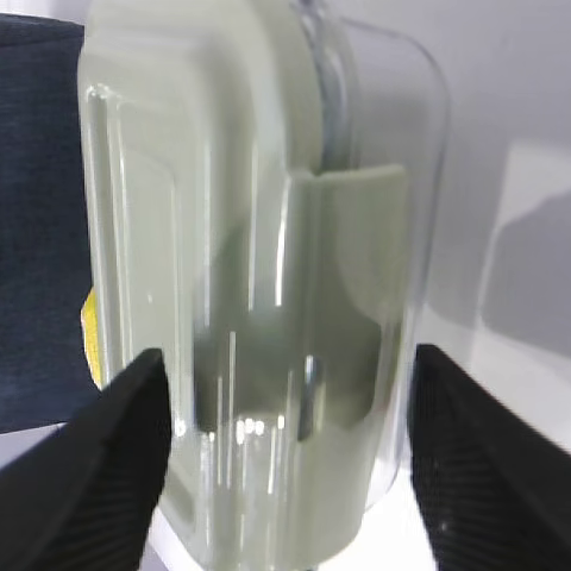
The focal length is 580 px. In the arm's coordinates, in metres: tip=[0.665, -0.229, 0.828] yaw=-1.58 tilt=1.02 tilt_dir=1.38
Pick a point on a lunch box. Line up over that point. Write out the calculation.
Lunch box: pixel (253, 299)
Going straight down, the gripper lands at: (284, 386)
Gap right in the image ≈ 0.009 m (measured in the arm's xy plane; from this camera angle, the point appears left of the landing spot)
Gap up in the image ≈ 0.023 m
Image right, in the arm's axes = (cos(yaw), sin(yaw)) = (cos(-1.58), sin(-1.58)) = (-0.009, -1.000)
Image up, in the arm's axes = (-sin(yaw), cos(yaw)) = (1.000, -0.009)
Move = gap right × image right + gap up × image up = 0.009 × (-0.009, -1.000) + 0.023 × (1.000, -0.009) = (0.023, -0.009) m
Target = tip + move = (0.665, -0.229) + (0.023, -0.009) = (0.688, -0.238) m
Distance to move = √(0.023² + (-0.009)²) = 0.025 m
Lined up before moving (within 0.02 m)? 0.025 ≥ 0.02, so no
